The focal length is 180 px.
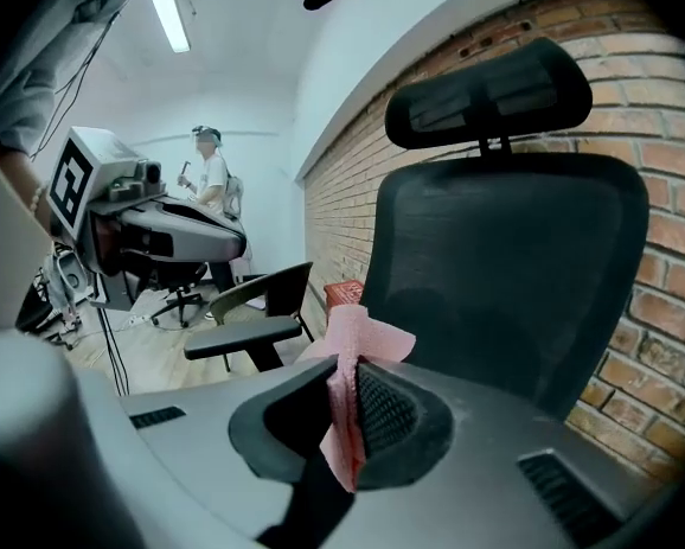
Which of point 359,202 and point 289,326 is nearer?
point 289,326

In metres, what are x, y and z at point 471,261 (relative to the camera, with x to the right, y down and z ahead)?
(0.240, -0.021, 0.287)

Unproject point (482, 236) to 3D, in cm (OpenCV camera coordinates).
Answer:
(25.7, -6.6, 26.9)

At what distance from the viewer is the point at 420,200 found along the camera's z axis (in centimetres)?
38.5

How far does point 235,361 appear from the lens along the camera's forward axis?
1155 millimetres

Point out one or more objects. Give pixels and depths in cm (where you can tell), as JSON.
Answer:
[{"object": "person", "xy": [211, 174], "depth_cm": 132.4}, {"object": "cloth", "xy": [349, 402]}, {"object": "backrest", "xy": [495, 281], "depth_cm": 24.9}]

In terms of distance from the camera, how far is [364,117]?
2.755 feet

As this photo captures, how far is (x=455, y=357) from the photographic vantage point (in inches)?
11.15

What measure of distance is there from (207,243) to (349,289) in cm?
87.5

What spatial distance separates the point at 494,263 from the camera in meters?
0.251

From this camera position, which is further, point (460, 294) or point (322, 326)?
point (322, 326)

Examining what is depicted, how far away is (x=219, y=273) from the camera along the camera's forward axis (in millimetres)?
1557

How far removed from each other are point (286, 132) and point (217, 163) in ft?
5.503

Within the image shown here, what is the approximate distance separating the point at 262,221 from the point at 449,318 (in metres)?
2.966

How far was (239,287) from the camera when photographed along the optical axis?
2.219ft

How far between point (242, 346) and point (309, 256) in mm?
2355

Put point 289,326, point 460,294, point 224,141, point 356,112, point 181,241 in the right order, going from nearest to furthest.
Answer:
point 181,241, point 460,294, point 289,326, point 356,112, point 224,141

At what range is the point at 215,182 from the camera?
1.343 metres
